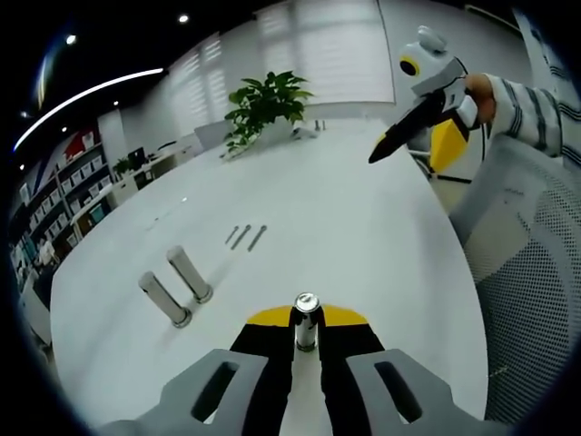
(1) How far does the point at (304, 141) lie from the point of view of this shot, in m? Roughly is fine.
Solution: 0.80 meters
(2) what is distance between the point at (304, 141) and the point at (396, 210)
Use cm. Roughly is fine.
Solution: 65 centimeters
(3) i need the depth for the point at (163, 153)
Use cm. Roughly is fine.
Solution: 277 centimeters
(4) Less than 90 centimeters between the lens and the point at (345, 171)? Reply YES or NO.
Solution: YES
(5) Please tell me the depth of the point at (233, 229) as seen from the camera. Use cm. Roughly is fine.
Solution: 29 centimeters
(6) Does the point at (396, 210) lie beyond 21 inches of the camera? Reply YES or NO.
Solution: NO
